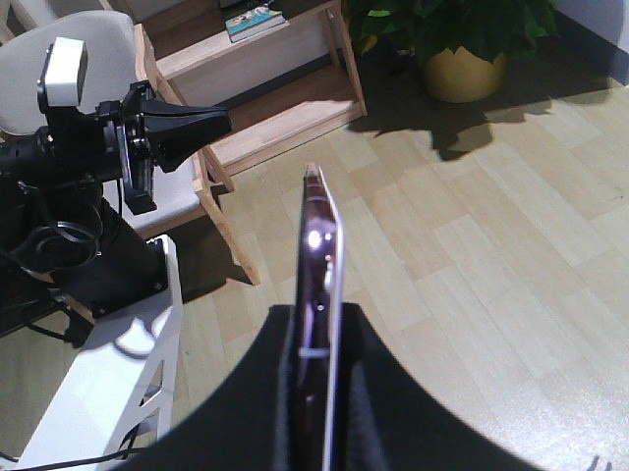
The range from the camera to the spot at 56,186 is 41.9 centimeters.
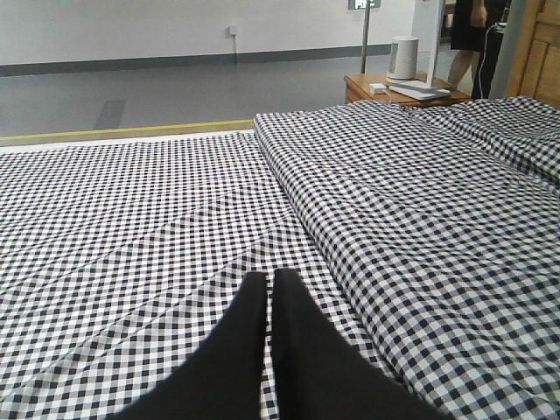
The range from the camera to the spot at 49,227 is 96.9 centimeters.
